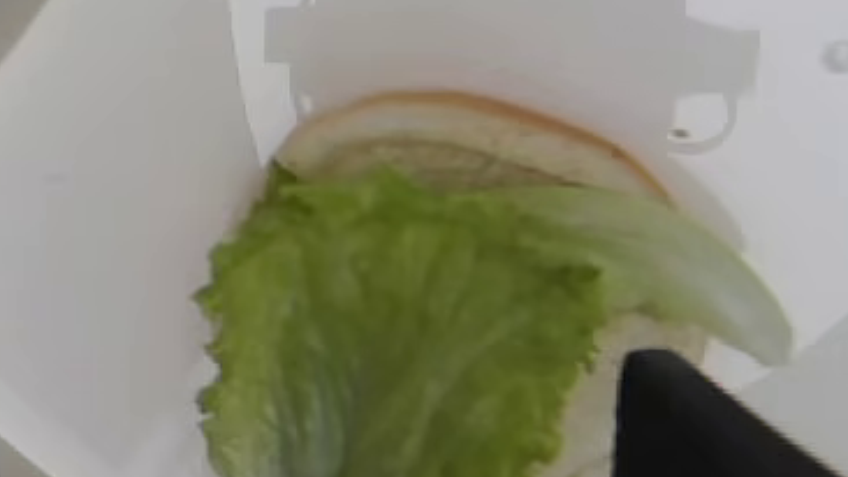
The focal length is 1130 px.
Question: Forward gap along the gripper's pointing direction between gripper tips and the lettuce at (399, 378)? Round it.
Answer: 0.06 m.

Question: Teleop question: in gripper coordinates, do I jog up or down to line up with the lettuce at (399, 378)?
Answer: Down.

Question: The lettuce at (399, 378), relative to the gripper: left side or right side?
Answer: Right.

